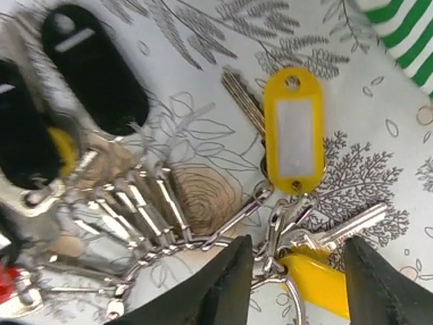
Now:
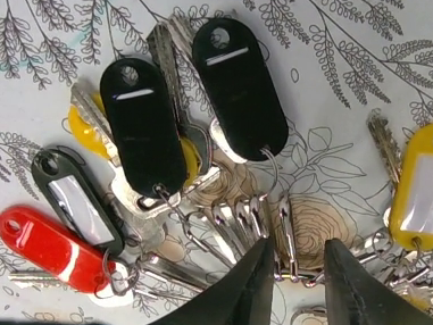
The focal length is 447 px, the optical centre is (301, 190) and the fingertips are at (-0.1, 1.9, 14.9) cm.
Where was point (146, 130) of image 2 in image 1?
[13, 125]
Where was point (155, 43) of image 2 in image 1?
[4, 41]
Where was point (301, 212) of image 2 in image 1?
[184, 180]
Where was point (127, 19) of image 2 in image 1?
out of view
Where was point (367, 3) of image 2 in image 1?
out of view
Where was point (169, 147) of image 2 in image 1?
[39, 137]
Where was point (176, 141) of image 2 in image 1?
[44, 130]
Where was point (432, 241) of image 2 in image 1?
[311, 182]
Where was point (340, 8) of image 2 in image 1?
out of view
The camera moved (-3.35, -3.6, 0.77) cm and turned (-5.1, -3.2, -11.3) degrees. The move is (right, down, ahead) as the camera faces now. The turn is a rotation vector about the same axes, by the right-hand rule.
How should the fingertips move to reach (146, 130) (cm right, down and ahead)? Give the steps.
Same point in image 1: (13, 125)
Lens distortion: small
Corrected for the turn = (13, 125) rotated by (5.1, 3.2, 11.3) degrees = (63, 34)
Parallax in y = 34 − 130 = -96 px
Pixels from centre = 34 − 190 = -156 px
Depth = (focal length × move down − pixels from centre × move ahead) ÷ parallax = (447 × (-3.6) − (-156) × 0.77) ÷ (-96) = (-1609.2 − (-120.12)) ÷ (-96) = -1489.08 ÷ (-96) = 15.5 cm
Right of the camera = (x − centre x) × depth ÷ focal length = (146 − 301) × 15.5 ÷ 447 = -5.4 cm
Down from the camera = (y − centre y) × depth ÷ focal length = (130 − 190) × 15.5 ÷ 447 = -2.1 cm
Offset = (right, down, depth) − fingertips = (-5.4, -2.1, 15.5) − (-0.1, 1.9, 14.9) = (-5.3, -4.0, 0.6) cm
Between the fingers? no
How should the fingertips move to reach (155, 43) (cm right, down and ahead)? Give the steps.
Same point in image 1: (4, 41)
Lens distortion: small
Corrected for the turn = (4, 41) rotated by (5.1, 3.2, 11.3) degrees = (66, -53)
Parallax in y = -53 − 43 = -96 px
Pixels from centre = -53 − 190 = -243 px
Depth = (focal length × move down − pixels from centre × move ahead) ÷ parallax = (447 × (-3.6) − (-243) × 0.77) ÷ (-96) = (-1609.2 − (-187.11)) ÷ (-96) = -1422.09 ÷ (-96) = 14.8 cm
Right of the camera = (x − centre x) × depth ÷ focal length = (155 − 301) × 14.8 ÷ 447 = -4.8 cm
Down from the camera = (y − centre y) × depth ÷ focal length = (43 − 190) × 14.8 ÷ 447 = -4.9 cm
Offset = (right, down, depth) − fingertips = (-4.8, -4.9, 14.8) − (-0.1, 1.9, 14.9) = (-4.7, -6.8, -0.1) cm
Between the fingers? no
